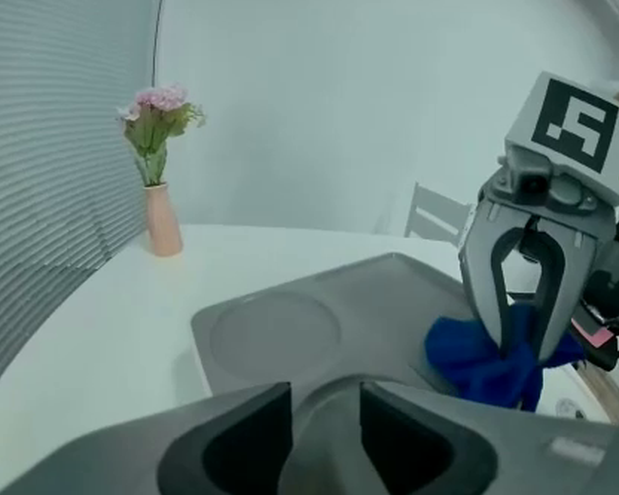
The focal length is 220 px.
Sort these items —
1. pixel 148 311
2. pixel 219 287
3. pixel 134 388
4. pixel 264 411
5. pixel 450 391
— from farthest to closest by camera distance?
pixel 219 287
pixel 148 311
pixel 134 388
pixel 450 391
pixel 264 411

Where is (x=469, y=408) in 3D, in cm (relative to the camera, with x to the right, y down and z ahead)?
(5.8, 5.7, 5.8)

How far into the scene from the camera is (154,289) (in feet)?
1.000

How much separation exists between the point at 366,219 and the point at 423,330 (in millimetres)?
1006

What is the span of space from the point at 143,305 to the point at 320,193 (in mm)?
914

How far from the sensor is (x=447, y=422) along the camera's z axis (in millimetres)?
53

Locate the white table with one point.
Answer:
(100, 330)

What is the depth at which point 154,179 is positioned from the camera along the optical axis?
1.123ft

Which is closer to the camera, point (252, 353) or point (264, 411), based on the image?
point (264, 411)

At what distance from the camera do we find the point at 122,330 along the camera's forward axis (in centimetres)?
22.8

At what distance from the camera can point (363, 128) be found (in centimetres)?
96.0

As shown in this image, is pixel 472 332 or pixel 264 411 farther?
pixel 472 332

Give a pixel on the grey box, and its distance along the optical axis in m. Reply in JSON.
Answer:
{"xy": [292, 330], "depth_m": 0.162}

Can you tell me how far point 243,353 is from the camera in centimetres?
14.2

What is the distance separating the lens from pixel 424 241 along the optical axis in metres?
0.554

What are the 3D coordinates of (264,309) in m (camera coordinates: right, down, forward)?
(-0.038, 0.051, 0.180)

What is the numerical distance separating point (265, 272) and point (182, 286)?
0.133 m

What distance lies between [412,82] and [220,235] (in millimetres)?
1074

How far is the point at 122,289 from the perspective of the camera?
0.296 metres
